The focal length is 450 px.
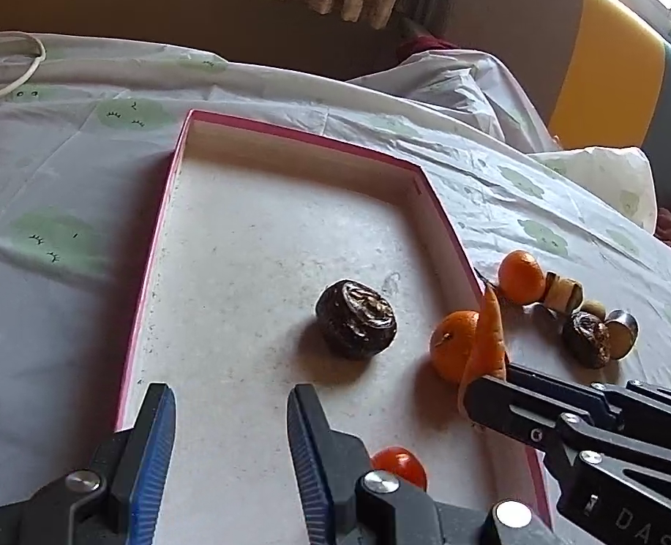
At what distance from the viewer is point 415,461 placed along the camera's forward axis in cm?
17.6

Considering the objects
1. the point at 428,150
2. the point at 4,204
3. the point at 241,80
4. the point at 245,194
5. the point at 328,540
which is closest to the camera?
the point at 328,540

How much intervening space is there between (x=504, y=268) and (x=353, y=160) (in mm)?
140

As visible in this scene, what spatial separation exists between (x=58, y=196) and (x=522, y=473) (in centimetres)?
30.3

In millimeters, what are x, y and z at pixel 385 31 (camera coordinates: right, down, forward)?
(165, -644, 1093)

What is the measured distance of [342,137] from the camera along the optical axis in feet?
1.295

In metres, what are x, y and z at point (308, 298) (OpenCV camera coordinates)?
(-0.015, 0.014, 0.246)

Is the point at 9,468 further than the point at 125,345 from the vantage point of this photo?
No

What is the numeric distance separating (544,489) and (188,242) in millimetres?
227

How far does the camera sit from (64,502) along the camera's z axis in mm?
61

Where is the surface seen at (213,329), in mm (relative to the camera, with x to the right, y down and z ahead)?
(-58, 28, 208)

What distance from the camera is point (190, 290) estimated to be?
0.721 feet

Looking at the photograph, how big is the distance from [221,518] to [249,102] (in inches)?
13.49

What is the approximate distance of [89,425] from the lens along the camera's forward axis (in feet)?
0.505

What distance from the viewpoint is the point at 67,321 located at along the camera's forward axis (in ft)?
0.595

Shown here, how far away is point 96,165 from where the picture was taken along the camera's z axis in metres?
0.263

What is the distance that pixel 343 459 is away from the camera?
0.089m

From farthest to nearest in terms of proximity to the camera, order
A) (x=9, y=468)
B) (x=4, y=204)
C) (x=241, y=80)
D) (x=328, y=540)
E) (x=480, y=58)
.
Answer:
1. (x=480, y=58)
2. (x=241, y=80)
3. (x=4, y=204)
4. (x=9, y=468)
5. (x=328, y=540)

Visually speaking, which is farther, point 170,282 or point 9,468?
point 170,282

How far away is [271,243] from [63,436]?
161mm

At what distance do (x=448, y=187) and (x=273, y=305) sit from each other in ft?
0.799

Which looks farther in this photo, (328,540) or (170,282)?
(170,282)

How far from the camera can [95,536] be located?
0.195 feet
